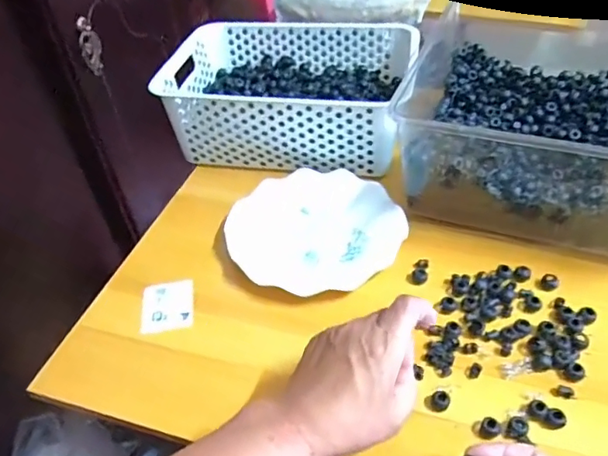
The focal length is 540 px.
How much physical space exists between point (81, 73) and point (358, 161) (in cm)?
49.0

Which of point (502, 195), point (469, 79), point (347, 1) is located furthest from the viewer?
point (347, 1)

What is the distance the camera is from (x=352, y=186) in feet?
2.067

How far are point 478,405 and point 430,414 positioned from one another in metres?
0.041

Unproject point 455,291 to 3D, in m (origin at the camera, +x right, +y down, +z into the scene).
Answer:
(0.146, 0.062, 0.519)

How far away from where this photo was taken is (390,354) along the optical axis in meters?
0.368

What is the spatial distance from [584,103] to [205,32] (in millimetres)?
505

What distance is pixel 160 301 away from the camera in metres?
0.545

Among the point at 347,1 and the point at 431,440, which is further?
the point at 347,1

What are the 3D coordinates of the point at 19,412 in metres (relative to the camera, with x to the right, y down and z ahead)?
(-0.455, 0.295, 0.859)

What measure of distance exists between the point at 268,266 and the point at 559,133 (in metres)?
0.392

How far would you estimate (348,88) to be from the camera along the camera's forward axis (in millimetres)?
706

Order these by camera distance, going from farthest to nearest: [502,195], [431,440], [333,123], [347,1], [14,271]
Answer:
[347,1]
[14,271]
[333,123]
[502,195]
[431,440]

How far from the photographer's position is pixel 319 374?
370 millimetres

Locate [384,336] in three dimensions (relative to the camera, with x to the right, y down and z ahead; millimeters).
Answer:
(55, 75, 372)

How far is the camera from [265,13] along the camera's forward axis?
126.0 cm

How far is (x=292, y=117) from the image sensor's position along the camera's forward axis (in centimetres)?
61.3

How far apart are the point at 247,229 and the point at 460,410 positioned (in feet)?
0.919

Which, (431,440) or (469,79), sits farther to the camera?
(469,79)

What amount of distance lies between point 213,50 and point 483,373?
22.49 inches

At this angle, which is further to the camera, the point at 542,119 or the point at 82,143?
the point at 82,143

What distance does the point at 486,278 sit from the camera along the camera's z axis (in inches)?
20.73

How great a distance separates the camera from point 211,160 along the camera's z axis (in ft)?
2.257
